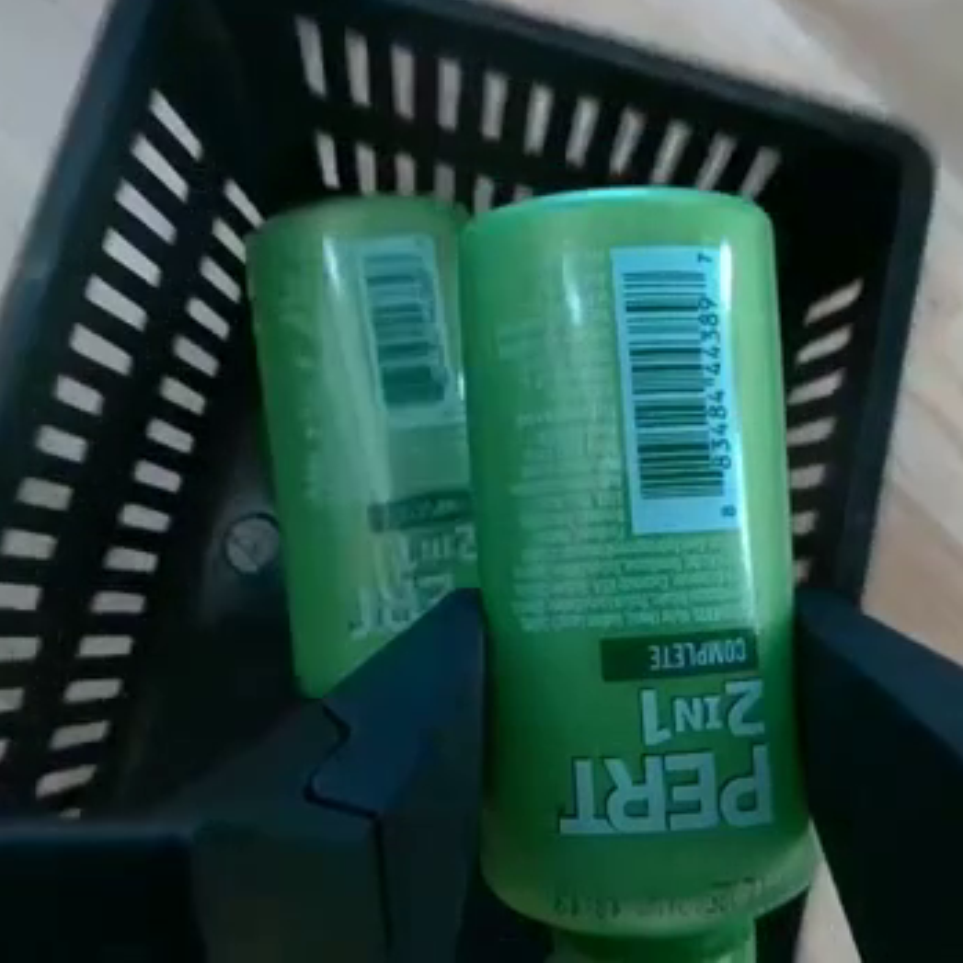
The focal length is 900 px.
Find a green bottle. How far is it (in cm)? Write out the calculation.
Pixel: (624, 495)
Endpoints: (482, 584), (793, 570)
Span in pixels = sqrt((793 - 482)^2 + (584 - 570)^2) = 311 px
Actual span ≈ 3.3 cm
Depth = focal length * actual span / span in pixels = 900 * 3.3 / 311 = 9.5 cm
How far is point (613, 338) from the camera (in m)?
0.090
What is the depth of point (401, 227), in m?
0.137
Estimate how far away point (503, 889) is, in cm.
9.1
